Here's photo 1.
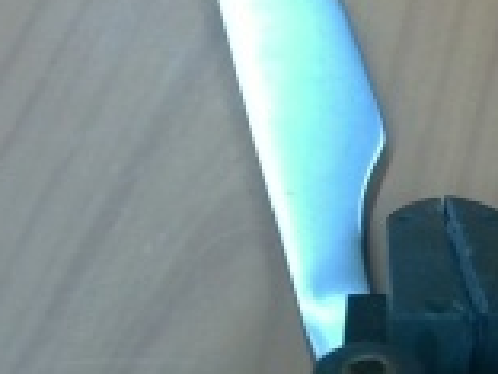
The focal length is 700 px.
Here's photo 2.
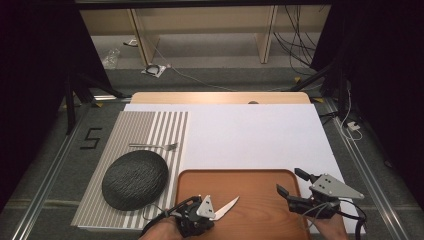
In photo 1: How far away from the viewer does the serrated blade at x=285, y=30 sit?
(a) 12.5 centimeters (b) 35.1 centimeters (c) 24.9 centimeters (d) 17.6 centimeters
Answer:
(a) 12.5 centimeters
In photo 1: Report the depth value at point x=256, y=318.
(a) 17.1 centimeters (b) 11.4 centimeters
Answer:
(b) 11.4 centimeters
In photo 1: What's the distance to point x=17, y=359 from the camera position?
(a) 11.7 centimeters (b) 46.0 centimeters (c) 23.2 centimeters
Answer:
(a) 11.7 centimeters
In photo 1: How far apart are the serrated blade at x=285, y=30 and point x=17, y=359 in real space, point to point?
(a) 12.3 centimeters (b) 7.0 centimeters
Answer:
(b) 7.0 centimeters
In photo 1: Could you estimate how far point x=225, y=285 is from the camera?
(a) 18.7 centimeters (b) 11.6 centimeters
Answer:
(b) 11.6 centimeters
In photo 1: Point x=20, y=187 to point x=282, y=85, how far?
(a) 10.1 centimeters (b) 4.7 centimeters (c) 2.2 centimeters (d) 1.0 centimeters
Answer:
(b) 4.7 centimeters
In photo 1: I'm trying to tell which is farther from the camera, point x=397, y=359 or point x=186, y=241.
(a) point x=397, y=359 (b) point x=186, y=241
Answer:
(b) point x=186, y=241
